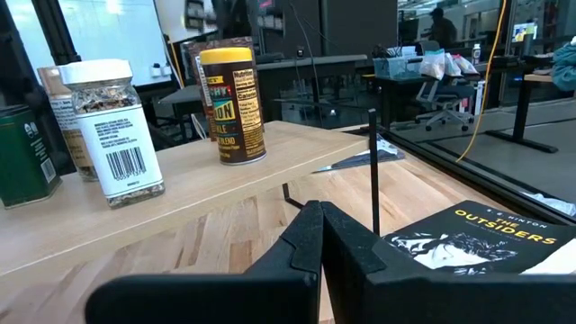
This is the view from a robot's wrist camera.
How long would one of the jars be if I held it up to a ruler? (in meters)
0.109 m

